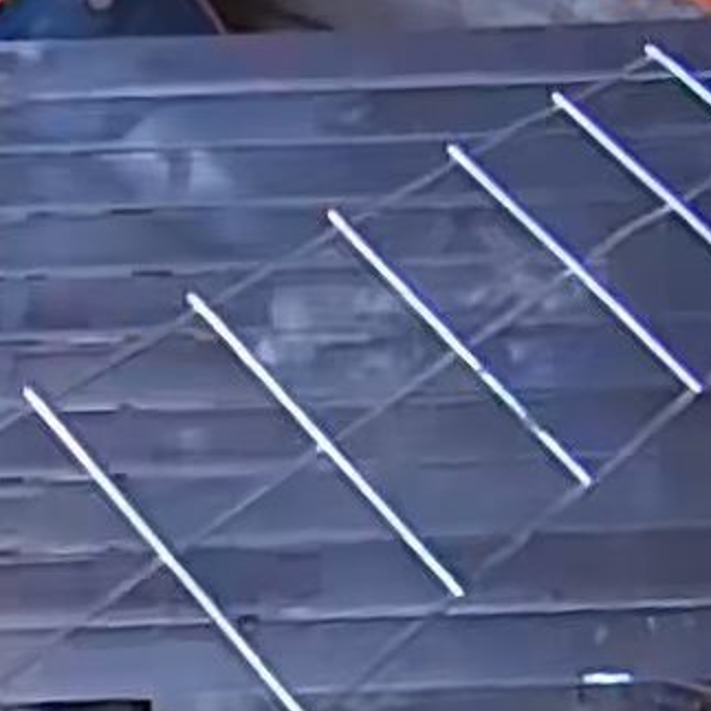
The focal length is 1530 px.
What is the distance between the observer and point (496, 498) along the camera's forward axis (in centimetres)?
53.8

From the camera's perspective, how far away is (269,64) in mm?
610

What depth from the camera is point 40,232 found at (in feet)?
1.925

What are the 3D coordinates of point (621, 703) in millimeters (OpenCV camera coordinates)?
(152, 197, 876)

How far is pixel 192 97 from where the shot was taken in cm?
60.3

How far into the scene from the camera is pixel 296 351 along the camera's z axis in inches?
22.19

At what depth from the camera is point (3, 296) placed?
0.576 m

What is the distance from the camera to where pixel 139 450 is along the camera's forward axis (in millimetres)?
553

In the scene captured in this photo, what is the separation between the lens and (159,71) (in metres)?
0.608

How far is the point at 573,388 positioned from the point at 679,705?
0.395m

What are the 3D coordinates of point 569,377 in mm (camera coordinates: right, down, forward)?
(76, 8, 545)

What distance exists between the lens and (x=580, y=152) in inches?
22.47

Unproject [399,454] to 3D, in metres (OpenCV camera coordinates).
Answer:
(0.016, 0.034, 0.541)
